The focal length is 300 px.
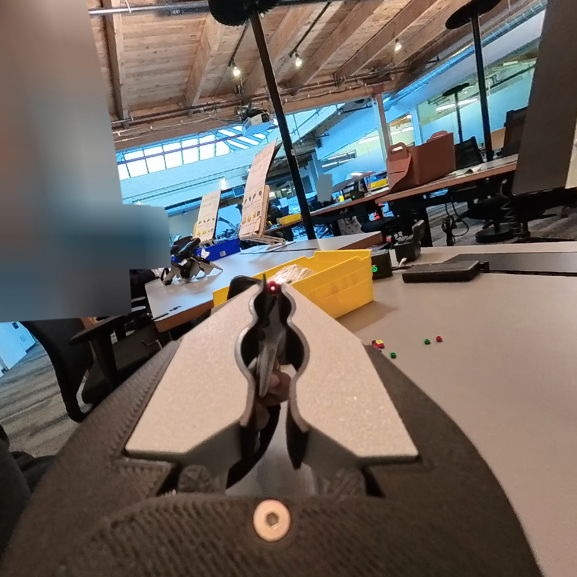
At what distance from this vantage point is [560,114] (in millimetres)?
415

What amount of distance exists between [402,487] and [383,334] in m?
0.43

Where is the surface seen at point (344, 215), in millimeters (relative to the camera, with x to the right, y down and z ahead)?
(523, -674, 2947)

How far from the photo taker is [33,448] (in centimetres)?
176.2

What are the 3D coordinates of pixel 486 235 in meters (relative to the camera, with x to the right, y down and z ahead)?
(1.854, -0.482, 2.985)

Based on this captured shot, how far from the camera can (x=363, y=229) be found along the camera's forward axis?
350.9 cm

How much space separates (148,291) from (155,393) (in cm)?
152.6

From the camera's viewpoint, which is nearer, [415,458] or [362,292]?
[415,458]

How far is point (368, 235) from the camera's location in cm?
101.8

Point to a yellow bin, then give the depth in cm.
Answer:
(334,283), 55.9 cm

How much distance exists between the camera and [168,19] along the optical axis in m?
3.84

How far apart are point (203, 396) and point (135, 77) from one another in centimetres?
599.9

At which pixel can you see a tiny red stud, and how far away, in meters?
(272, 284), 0.137 meters

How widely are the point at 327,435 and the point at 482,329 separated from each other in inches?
16.56

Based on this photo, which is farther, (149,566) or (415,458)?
(415,458)

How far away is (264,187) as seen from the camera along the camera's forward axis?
139.7 cm

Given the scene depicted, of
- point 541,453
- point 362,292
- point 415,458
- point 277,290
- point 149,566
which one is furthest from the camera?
point 362,292

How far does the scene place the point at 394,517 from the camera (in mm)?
48

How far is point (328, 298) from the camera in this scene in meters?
0.56
